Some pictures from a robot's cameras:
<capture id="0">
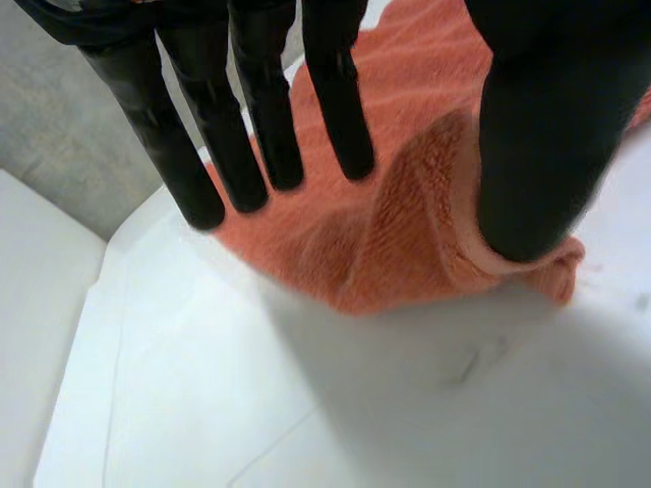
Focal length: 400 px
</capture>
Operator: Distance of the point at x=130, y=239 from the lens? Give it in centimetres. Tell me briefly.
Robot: Around 52.2 cm.
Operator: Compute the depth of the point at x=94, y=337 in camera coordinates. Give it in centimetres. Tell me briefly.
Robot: Approximately 37.1 cm.
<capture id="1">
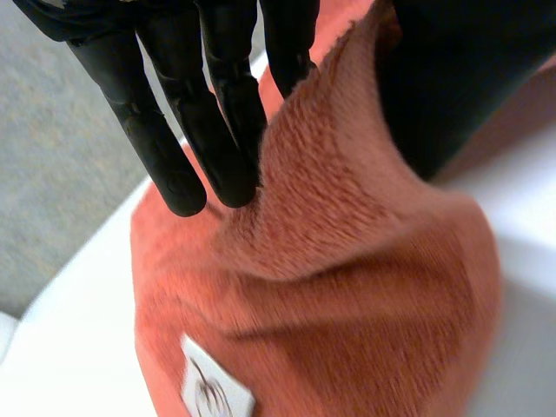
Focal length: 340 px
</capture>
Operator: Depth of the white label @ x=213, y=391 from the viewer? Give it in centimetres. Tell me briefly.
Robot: The depth is 13.2 cm.
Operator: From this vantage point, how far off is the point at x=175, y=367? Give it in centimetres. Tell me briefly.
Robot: 16.1 cm or so.
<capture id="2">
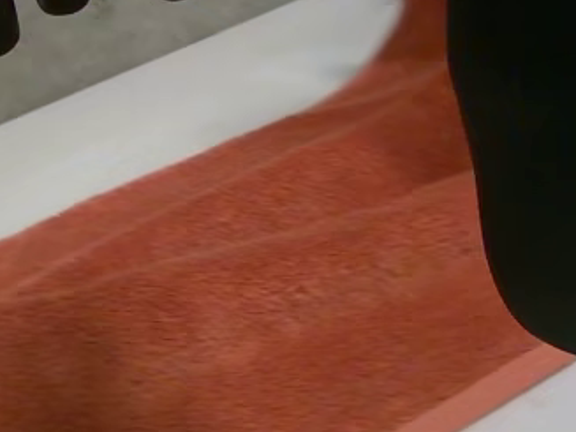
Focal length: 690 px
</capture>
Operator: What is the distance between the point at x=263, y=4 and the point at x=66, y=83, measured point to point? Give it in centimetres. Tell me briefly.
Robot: I get 27.8 cm.
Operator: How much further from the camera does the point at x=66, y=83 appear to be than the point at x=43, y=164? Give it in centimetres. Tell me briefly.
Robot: By about 18.0 cm.
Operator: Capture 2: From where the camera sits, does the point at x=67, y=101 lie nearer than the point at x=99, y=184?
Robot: No.
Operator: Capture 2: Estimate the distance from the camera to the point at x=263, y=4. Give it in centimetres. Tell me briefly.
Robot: I'd say 84.5 cm.
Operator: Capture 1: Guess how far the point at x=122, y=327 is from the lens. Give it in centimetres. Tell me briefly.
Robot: 28.2 cm from the camera.
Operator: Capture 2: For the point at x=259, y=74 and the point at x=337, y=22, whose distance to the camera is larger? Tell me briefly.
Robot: The point at x=337, y=22 is the farther one.
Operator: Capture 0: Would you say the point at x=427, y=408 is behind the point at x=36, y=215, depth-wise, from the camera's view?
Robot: No.
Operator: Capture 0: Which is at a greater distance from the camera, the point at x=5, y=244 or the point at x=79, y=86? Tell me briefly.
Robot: That's the point at x=79, y=86.
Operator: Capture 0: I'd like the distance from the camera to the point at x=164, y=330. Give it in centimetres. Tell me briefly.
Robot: I'd say 29.7 cm.
